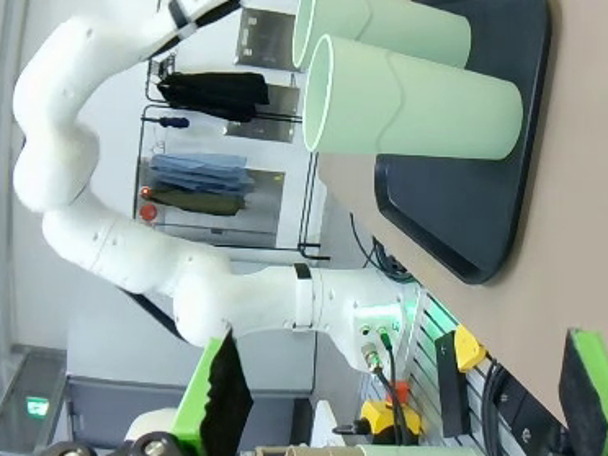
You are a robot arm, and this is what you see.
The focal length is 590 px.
Comparing how far the spot at (455,195) and the spot at (7,340) are from the camera, the nearer is the spot at (455,195).
Comparing how far the spot at (198,210) and the spot at (540,290) are from the camera, the nearer is the spot at (540,290).
Comparing how far the spot at (324,255) and the spot at (572,67) are from the camera, the nearer is the spot at (572,67).
The spot at (455,195) and the spot at (540,290) sit about 0.16m from each other.
